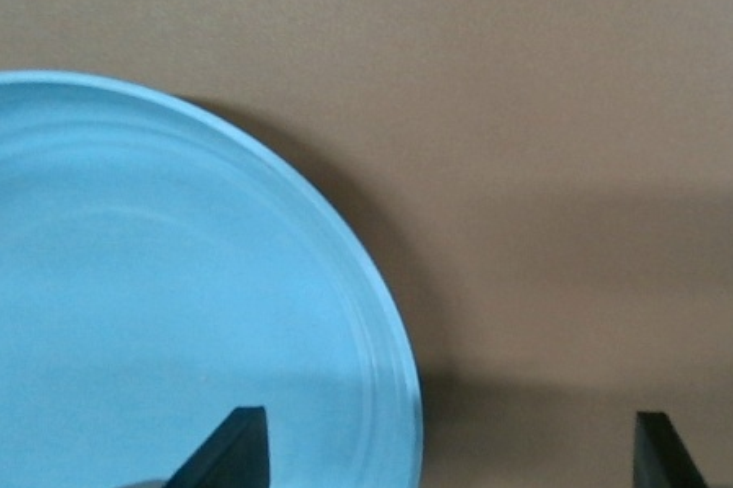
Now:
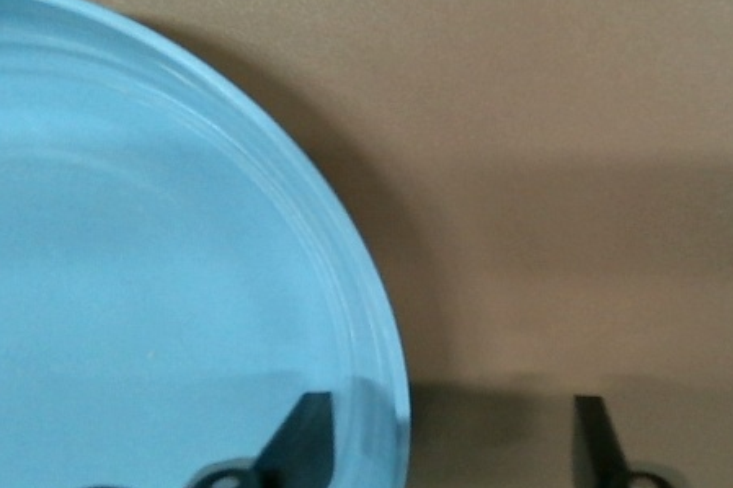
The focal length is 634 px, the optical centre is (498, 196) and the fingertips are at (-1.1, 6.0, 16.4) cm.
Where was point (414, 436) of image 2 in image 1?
[429, 420]
